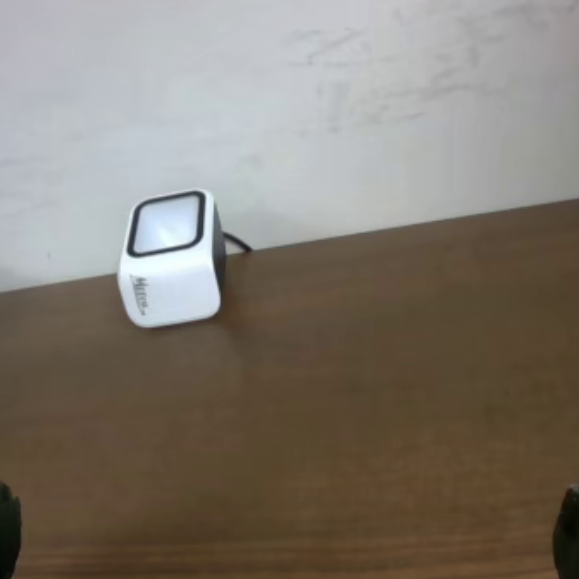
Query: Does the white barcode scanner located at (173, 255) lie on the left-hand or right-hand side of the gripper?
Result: left
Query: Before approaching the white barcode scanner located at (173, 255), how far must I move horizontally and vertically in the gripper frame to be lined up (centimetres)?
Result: 10.2 to the left and 9.4 down
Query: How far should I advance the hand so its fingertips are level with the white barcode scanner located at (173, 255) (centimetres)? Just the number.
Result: 40.2
